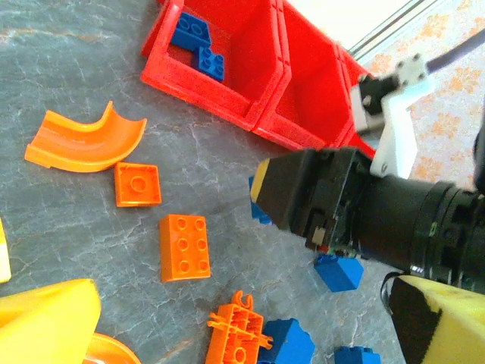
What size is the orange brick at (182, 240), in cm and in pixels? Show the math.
Real size ~ 4.7 cm
Edges: (180, 214), (186, 279)
Apparent size = sqrt((186 - 180)**2 + (279 - 214)**2) = 65 px
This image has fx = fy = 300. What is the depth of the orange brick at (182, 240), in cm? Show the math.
Depth = focal length * real size / apparent size = 300 * 4.7 / 65 = 21.7 cm
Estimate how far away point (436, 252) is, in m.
0.142
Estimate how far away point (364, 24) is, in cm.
69.3
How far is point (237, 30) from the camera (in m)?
0.385
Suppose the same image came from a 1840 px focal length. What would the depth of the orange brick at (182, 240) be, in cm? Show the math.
Depth = focal length * real size / apparent size = 1840 * 4.7 / 65 = 133.0 cm
